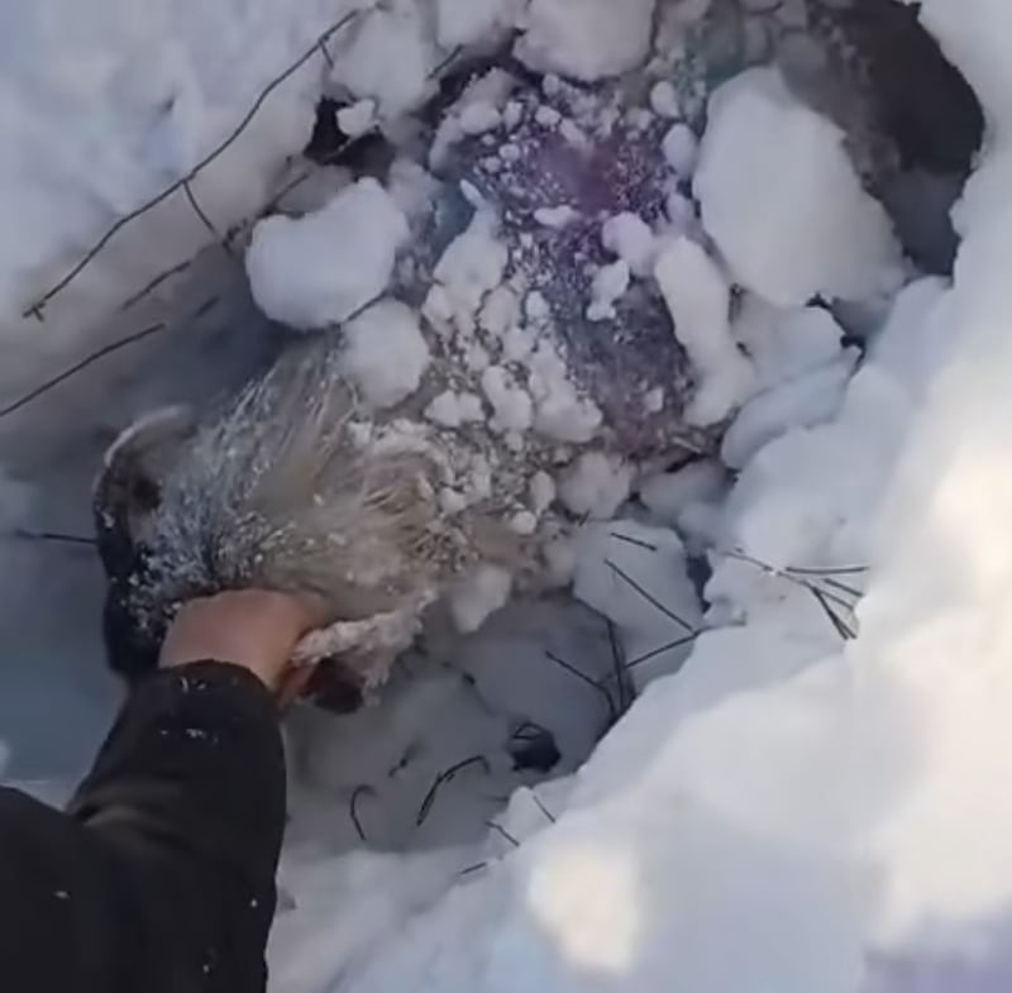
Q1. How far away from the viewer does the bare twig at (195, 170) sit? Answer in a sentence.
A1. That's 2.09 m.

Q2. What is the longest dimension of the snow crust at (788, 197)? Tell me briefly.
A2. Roughly 0.18 m at its longest.

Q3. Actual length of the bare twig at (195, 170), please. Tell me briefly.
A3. Around 0.32 m long.

